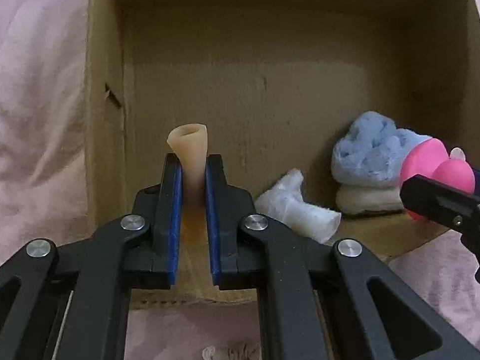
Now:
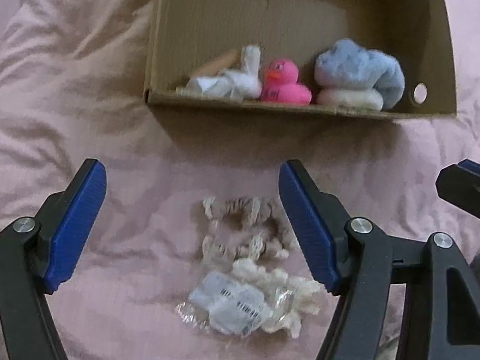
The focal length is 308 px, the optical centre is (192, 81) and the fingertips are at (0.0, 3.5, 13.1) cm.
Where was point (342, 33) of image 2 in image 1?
[362, 101]
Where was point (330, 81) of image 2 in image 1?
[353, 181]
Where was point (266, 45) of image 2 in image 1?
[268, 141]
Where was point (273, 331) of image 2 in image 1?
out of view
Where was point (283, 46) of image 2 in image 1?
[290, 136]
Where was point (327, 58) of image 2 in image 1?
[348, 148]
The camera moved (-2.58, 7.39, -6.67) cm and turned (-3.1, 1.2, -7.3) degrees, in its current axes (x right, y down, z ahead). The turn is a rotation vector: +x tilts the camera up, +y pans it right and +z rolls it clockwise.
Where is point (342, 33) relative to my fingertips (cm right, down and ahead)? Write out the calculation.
Same point in image 1: (362, 101)
Lens distortion: too large to triangulate
Depth by eye ≈ 30.7 cm
Right of the camera ≈ 16.5 cm
Down from the camera ≈ -5.3 cm
From the fingertips = (right, down, depth) − fingertips = (16.5, -5.3, 30.7) − (0.0, 3.5, 13.1) = (16.5, -8.8, 17.6) cm
Between the fingers? no
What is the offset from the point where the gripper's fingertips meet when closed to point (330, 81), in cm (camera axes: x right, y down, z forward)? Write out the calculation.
Same point in image 1: (353, 181)
Lens distortion: too large to triangulate
Depth by eye ≈ 26.1 cm
Right of the camera ≈ 12.6 cm
Down from the camera ≈ 0.0 cm
From the fingertips = (right, down, depth) − fingertips = (12.6, 0.0, 26.1) − (0.0, 3.5, 13.1) = (12.6, -3.5, 13.0) cm
Between the fingers? no
